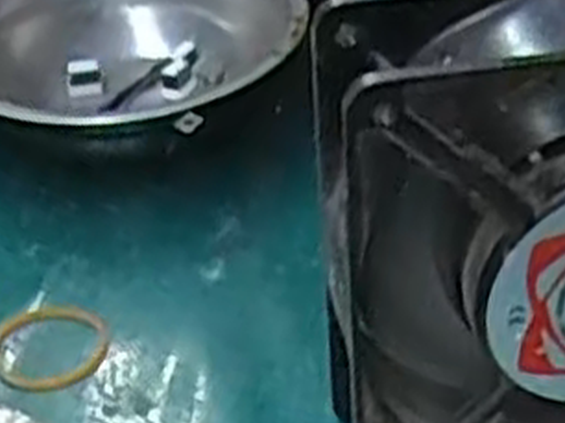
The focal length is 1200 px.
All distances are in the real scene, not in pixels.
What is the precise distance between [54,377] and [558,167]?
15.7 cm

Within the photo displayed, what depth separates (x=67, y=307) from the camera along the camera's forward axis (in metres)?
0.360

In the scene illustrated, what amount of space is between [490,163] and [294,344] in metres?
0.119

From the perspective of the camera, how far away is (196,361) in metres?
0.336

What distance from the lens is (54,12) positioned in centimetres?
45.4

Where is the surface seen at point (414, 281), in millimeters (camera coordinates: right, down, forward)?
(31, 17, 285)

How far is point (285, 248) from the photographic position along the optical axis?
369mm

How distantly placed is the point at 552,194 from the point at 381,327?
7.0 centimetres

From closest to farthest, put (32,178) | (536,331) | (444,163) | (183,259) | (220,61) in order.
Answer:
(444,163) < (536,331) < (183,259) < (32,178) < (220,61)

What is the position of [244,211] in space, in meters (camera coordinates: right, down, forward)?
(-0.012, 0.000, 0.383)

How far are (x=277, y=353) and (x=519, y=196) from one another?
0.117 meters

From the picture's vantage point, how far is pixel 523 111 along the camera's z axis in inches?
10.53

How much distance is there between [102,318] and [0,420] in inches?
2.00

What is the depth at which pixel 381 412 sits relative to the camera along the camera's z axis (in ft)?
0.893

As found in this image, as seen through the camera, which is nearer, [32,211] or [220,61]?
[32,211]

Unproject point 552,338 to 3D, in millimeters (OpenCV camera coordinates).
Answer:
(60, 28, 261)

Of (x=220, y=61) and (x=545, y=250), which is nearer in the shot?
(x=545, y=250)

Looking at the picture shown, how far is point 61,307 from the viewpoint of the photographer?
0.358 meters

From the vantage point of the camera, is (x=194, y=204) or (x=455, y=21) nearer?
(x=455, y=21)

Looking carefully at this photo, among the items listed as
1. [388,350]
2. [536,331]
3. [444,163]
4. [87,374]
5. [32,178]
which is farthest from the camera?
[32,178]

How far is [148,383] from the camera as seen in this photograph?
33.1 cm

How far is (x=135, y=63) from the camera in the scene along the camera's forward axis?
0.457 m
